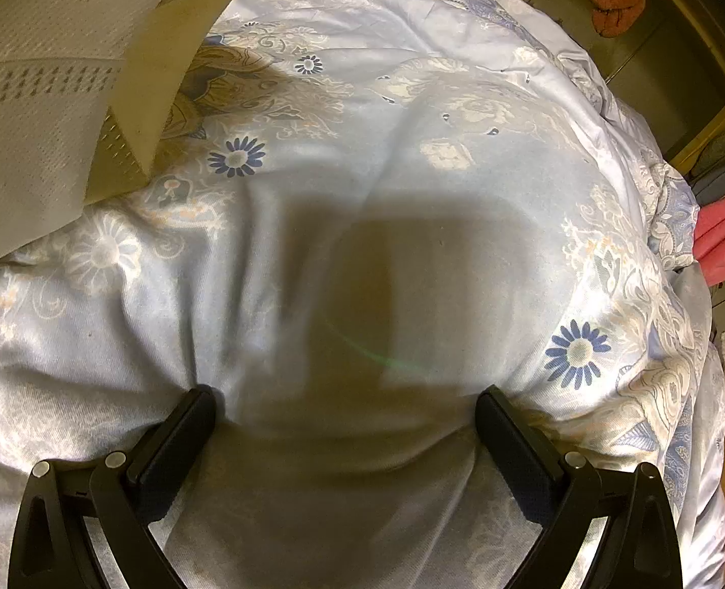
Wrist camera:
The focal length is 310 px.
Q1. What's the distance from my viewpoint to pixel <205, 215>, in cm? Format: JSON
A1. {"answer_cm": 9.5}

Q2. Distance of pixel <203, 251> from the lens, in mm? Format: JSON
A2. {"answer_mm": 89}

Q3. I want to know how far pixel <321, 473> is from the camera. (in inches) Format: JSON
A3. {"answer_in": 3.0}

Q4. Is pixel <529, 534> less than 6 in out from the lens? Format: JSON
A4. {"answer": true}

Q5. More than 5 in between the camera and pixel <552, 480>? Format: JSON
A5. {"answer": false}

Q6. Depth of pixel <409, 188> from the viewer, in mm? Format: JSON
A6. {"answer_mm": 116}

